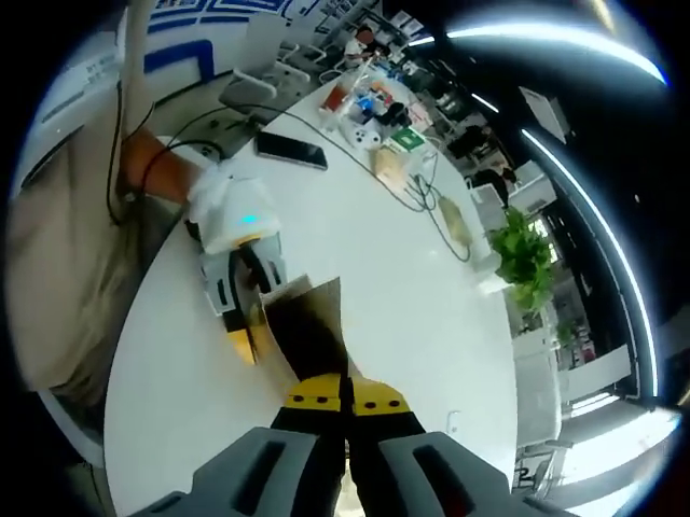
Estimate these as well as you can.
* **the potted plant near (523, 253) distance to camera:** 58.8 centimetres
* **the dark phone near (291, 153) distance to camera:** 41.2 centimetres
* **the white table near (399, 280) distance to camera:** 46.8 centimetres
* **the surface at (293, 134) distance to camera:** 46.1 centimetres
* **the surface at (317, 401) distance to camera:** 8.1 centimetres
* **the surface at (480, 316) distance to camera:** 68.1 centimetres
